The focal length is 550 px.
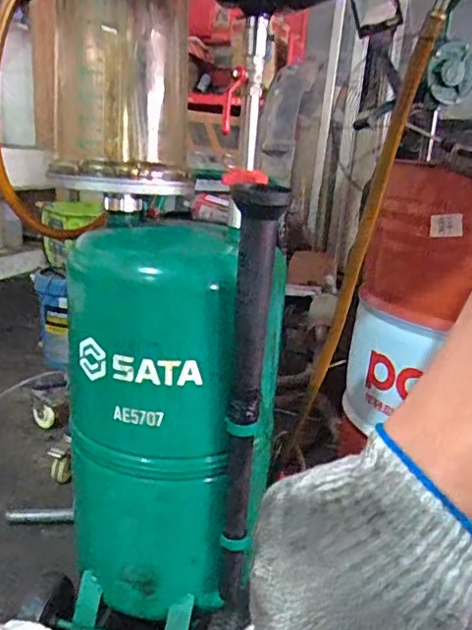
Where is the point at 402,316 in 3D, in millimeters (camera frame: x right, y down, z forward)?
(340, 3, 1115)

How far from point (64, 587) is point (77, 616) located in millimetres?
80

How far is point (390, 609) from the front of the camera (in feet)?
0.729

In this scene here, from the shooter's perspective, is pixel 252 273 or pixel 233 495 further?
pixel 233 495

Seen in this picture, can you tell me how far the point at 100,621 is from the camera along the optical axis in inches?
38.46

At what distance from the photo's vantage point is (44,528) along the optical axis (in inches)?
53.35

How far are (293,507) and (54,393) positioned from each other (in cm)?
162.8

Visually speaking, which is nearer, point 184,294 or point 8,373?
point 184,294

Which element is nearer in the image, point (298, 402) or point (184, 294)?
point (184, 294)

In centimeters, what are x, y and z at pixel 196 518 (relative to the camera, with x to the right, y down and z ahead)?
(-6.4, 33.4, 90.2)

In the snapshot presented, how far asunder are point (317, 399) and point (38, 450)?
92.7cm

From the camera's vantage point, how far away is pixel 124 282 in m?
0.820

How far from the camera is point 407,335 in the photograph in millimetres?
1132

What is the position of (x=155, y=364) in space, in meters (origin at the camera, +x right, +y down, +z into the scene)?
(-0.118, 0.073, 0.807)

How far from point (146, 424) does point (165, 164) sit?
408mm

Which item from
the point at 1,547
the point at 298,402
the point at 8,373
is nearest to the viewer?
the point at 1,547

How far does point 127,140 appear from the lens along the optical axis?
908 millimetres

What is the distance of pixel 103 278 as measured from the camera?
841 mm

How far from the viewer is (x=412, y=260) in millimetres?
1133

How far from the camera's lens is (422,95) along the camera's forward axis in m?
1.365

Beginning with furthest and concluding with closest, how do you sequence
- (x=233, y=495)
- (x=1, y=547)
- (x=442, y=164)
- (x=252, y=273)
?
(x=1, y=547), (x=442, y=164), (x=233, y=495), (x=252, y=273)

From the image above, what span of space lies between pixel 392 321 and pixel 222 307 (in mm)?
470

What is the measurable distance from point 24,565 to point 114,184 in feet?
2.978
